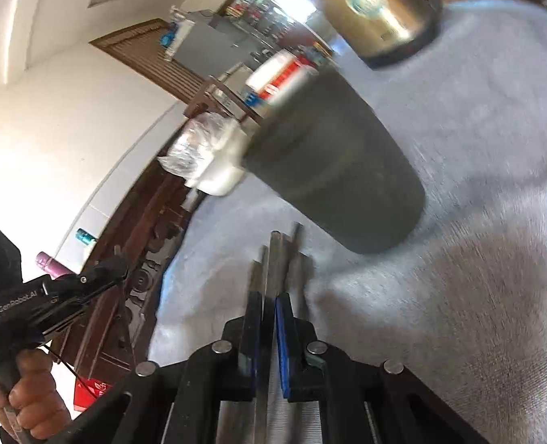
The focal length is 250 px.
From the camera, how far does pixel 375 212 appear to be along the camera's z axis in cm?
12.6

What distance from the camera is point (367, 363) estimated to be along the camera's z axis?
105mm

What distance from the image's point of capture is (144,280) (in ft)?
1.78

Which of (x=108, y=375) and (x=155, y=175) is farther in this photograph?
(x=155, y=175)

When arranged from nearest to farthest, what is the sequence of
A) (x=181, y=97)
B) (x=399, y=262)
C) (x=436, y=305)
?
(x=436, y=305)
(x=399, y=262)
(x=181, y=97)

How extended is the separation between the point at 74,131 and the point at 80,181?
0.48m

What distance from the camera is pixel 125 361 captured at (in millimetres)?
427

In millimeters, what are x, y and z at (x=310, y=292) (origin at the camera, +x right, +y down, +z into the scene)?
(26, 49, 168)

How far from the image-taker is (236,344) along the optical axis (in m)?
0.08

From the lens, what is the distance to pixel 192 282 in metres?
0.37

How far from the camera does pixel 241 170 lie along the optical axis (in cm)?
50.9

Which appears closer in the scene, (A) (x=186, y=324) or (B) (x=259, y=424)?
(B) (x=259, y=424)

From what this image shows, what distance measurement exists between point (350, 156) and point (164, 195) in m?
0.65

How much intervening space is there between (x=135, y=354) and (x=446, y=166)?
24.81 inches

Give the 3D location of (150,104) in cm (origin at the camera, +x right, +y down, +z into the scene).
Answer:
(-116.2, -113.9, 197.4)

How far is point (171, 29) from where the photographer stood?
8.684 feet

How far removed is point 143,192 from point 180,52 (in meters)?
2.70

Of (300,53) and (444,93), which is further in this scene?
(300,53)

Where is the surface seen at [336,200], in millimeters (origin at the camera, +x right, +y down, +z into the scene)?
(32, -11, 125)

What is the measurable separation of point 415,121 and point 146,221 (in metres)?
0.62

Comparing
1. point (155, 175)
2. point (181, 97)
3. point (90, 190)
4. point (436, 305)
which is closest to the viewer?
point (436, 305)

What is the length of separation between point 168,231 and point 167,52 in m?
2.87

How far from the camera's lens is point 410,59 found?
0.763ft
